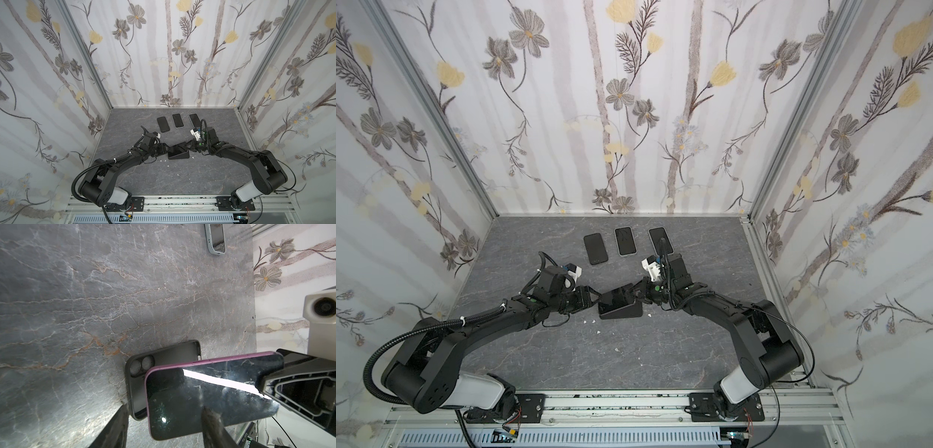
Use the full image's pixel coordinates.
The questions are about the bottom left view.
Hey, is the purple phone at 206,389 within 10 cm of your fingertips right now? Yes
